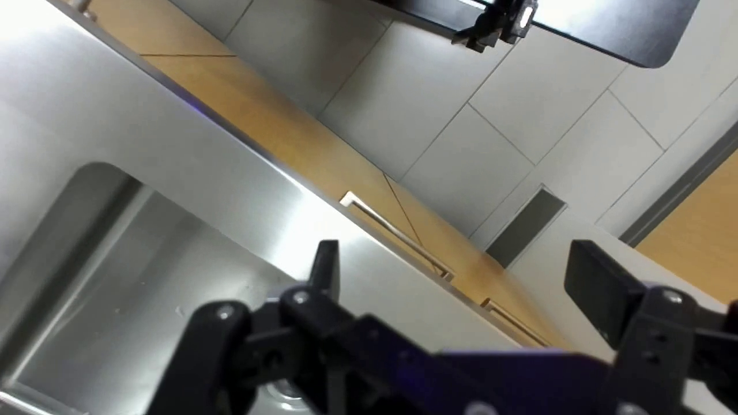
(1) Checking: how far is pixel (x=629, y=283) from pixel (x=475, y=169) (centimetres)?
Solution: 122.6 cm or so.
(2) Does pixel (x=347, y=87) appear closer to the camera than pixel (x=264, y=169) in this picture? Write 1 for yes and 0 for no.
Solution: 0
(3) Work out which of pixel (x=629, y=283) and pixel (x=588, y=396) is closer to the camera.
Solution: It looks like pixel (x=588, y=396) is nearer.
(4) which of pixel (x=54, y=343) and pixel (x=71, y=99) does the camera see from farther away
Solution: Pixel (x=54, y=343) lies farther out.
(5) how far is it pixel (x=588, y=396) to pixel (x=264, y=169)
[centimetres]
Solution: Roughly 30.4 cm in a straight line.
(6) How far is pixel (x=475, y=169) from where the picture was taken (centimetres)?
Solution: Maybe 131.8 cm.
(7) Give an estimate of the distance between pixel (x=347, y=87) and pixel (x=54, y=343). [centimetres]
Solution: roughly 93.4 cm
